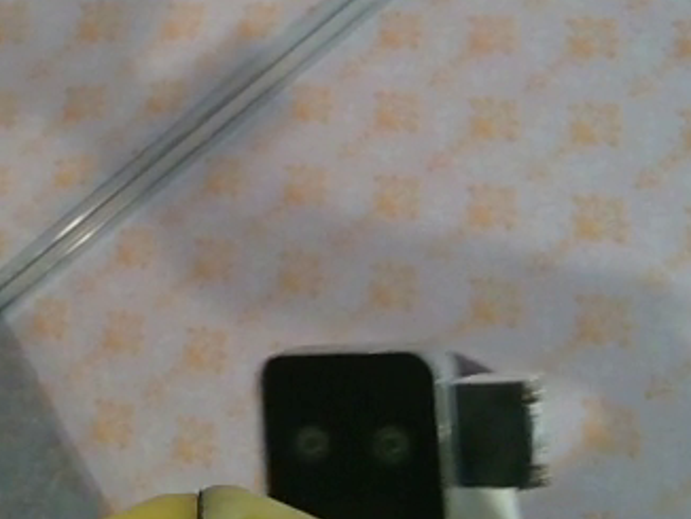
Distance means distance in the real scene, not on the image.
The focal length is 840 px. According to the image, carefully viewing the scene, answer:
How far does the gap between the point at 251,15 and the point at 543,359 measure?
0.43 m

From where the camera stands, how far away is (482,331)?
2.603ft

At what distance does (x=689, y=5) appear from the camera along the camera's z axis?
0.84 meters

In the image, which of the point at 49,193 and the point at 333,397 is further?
the point at 49,193

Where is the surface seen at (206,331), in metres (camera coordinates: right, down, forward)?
(-0.142, 0.074, 0.847)

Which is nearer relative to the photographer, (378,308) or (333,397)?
(333,397)

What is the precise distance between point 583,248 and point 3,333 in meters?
0.57

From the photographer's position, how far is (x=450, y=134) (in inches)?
33.63

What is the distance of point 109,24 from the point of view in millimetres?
721

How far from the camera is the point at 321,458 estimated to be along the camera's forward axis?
19.0cm

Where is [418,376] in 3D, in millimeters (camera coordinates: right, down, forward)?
(15, 25, 187)

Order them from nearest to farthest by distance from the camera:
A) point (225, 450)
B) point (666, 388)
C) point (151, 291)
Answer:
point (666, 388), point (225, 450), point (151, 291)

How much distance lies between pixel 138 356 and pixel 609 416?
0.45 metres

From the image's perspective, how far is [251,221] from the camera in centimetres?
87.1

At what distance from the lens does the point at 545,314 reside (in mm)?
787

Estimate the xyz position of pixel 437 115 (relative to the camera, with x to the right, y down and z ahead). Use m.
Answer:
(0.091, -0.146, 0.862)

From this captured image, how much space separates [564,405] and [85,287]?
49.6 centimetres

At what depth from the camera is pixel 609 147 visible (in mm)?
818

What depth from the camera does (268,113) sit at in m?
0.90

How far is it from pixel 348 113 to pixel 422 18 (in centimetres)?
12.9

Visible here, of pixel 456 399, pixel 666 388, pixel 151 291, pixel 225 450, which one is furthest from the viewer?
pixel 151 291

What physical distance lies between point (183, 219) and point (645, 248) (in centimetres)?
44.8

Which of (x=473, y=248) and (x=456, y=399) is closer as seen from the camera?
(x=456, y=399)
